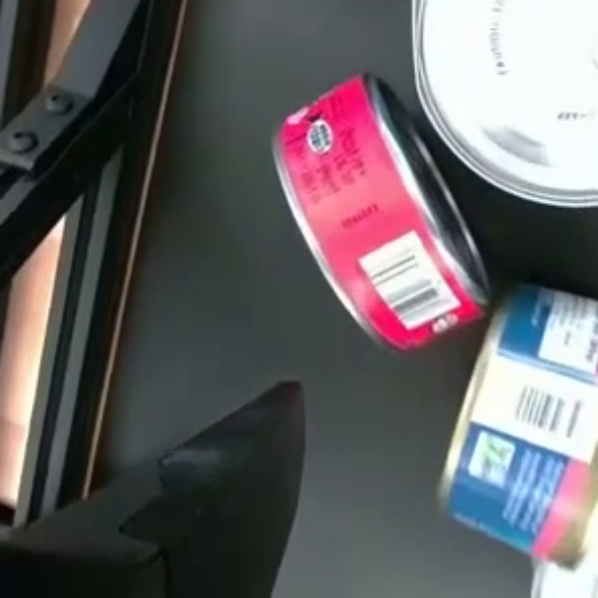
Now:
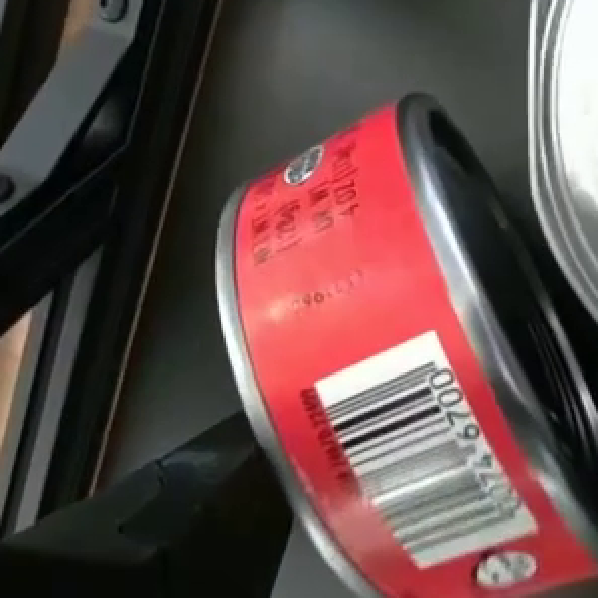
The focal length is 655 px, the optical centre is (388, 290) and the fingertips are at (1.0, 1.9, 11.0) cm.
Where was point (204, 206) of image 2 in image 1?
[192, 112]
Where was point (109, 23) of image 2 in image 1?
out of view
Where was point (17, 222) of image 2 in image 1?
[78, 126]
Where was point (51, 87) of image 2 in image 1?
[83, 29]
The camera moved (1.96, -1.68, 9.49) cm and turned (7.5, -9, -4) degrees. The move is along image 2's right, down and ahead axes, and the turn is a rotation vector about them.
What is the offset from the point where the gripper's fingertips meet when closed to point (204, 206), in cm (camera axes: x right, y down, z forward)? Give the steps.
Match in image 1: (192, 112)
Lens distortion: small
Without the rotation = (192, 112) rotated by (-7.5, 9, 4) degrees = (313, 197)
Shift in x = 313 − 204 = 109 px
Pixels from centre = 313 − 388 = -75 px
Depth = (focal length × move right − pixels from centre × move ahead) / shift = (655 × 1.96 − (-75) × 9.49) / 109 = (1283.8 − (-711.75)) / 109 = 1995.55 / 109 = 18.3 cm
Right of the camera = (x − centre x) × depth / focal length = (204 − 388) × 18.3 / 655 = -5.1 cm
Down from the camera = (y − centre y) × depth / focal length = (206 − 290) × 18.3 / 655 = -2.3 cm
Offset = (right, down, depth) − fingertips = (-5.1, -2.3, 18.3) − (1.0, 1.9, 11.0) = (-6.1, -4.2, 7.3) cm
Between the fingers? no
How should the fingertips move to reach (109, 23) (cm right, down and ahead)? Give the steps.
Match in image 1: out of view, so can't triangulate
Depth ≈ 16.4 cm
Right of the camera ≈ -7.1 cm
Down from the camera ≈ -6.8 cm
Offset = (right, down, depth) − fingertips = (-7.1, -6.8, 16.4) − (1.0, 1.9, 11.0) = (-8.1, -8.7, 5.4) cm
Between the fingers? no
